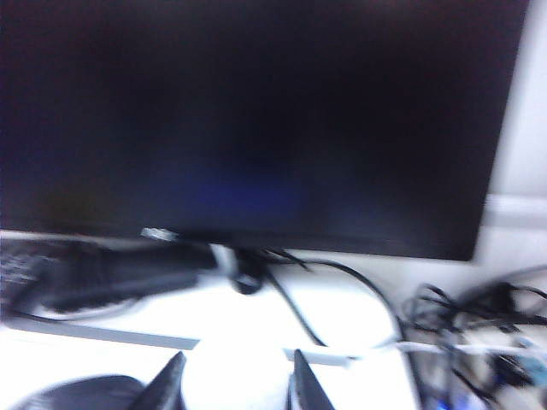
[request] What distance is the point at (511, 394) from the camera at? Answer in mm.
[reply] about 345 millimetres
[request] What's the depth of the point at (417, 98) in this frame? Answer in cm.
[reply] about 28.1 centimetres
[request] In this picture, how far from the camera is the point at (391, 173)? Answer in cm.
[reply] about 30.4 centimetres
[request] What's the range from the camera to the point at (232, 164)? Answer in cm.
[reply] about 31.6 centimetres
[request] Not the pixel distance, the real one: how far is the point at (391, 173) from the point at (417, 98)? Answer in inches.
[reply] about 2.3 inches
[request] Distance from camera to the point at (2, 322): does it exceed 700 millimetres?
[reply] no
